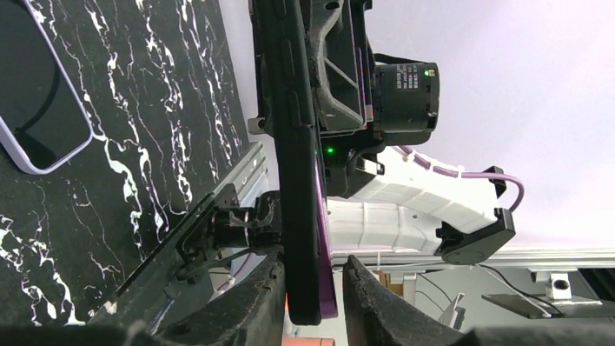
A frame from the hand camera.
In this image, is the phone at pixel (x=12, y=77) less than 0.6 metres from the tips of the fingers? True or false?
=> True.
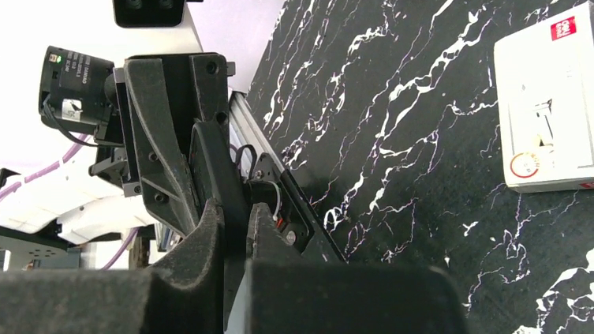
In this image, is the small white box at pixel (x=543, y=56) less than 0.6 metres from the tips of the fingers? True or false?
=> True.
